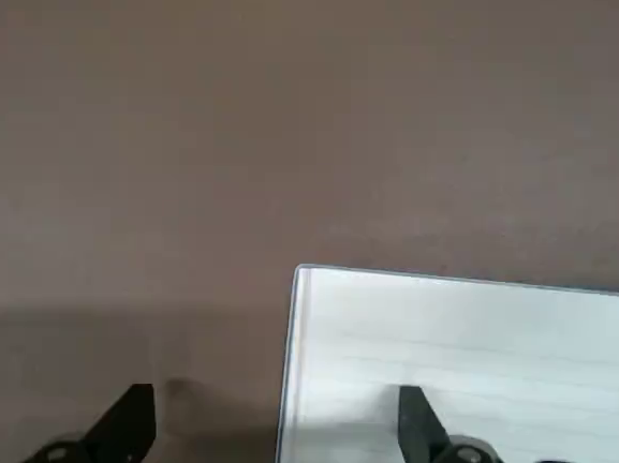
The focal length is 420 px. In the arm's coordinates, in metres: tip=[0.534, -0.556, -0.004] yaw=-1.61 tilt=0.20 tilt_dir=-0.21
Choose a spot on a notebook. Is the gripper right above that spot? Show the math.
Notebook: at (527, 369)
Spot straight below the gripper: (279, 391)
Gap right in the picture ~ 0.088 m
Gap up in the picture ~ 0.009 m
Picture right, in the arm's axes = (cos(yaw), sin(yaw)) = (cos(-1.61), sin(-1.61)) = (-0.039, -0.999)
Picture up, in the arm's axes = (-sin(yaw), cos(yaw)) = (0.999, -0.039)
Move = gap right * picture right + gap up * picture up = 0.088 * (-0.039, -0.999) + 0.009 * (0.999, -0.039) = (0.006, -0.088) m
Target = tip + move = (0.534, -0.556) + (0.006, -0.088) = (0.540, -0.644) m
Distance to move = sqrt(0.006**2 + (-0.088)**2) = 0.088 m
Lined up (within 0.02 m)? 0.088 >= 0.02, so no
